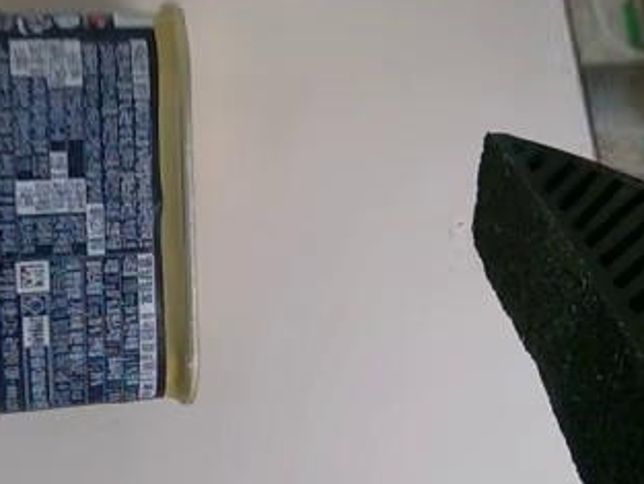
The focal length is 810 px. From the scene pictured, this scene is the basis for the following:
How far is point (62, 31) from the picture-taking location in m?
0.169

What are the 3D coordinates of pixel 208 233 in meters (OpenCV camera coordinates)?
(-0.036, -0.003, 0.251)

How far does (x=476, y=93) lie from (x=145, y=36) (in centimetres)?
14.4

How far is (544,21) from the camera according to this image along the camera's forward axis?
0.961 feet

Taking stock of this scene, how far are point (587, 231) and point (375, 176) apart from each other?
0.592 ft

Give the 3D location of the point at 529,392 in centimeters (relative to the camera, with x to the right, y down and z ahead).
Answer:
(7.7, 5.6, 31.7)

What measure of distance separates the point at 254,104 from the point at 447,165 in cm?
7.5

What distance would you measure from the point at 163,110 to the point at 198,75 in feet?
0.213

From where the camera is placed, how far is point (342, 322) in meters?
0.277

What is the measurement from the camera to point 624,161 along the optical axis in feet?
1.066

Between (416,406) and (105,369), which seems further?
(416,406)

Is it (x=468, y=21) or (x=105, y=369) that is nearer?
(x=105, y=369)

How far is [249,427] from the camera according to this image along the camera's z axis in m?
0.268

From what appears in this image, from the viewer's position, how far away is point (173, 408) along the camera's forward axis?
256 millimetres

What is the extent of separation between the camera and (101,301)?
0.181m

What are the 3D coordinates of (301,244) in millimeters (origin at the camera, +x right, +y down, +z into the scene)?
(-7, 0, 265)

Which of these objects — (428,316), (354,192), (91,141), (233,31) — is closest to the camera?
(91,141)

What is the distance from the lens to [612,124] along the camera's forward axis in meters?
0.319

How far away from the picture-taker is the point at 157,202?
0.597 ft

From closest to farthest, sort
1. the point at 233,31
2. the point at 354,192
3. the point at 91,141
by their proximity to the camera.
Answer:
the point at 91,141, the point at 233,31, the point at 354,192

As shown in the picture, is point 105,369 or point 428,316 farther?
point 428,316

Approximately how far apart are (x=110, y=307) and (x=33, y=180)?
0.034 meters

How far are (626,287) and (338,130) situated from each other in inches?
7.25
